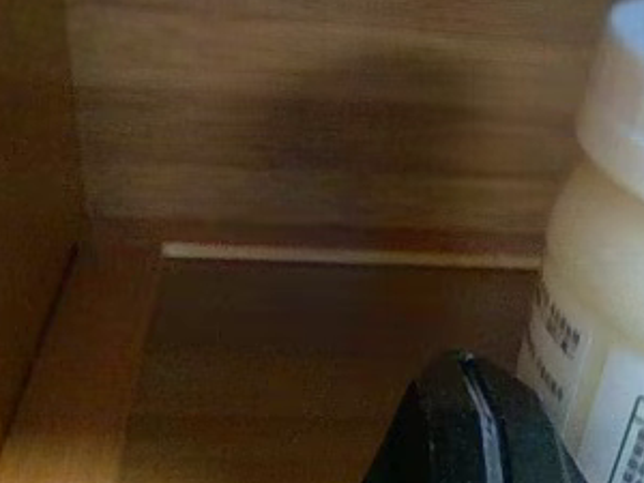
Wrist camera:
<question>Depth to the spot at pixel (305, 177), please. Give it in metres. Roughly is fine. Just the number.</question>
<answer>0.24</answer>
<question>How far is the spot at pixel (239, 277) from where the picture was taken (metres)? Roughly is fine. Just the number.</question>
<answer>0.22</answer>
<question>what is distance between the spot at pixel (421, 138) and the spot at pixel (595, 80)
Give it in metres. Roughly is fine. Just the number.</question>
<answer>0.14</answer>
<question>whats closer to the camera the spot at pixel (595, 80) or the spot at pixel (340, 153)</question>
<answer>spot at pixel (595, 80)</answer>
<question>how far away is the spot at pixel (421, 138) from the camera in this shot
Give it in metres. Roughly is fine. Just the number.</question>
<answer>0.23</answer>
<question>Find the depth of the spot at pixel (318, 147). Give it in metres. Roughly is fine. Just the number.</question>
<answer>0.23</answer>
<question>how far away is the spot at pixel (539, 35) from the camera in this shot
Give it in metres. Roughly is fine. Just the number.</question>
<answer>0.22</answer>
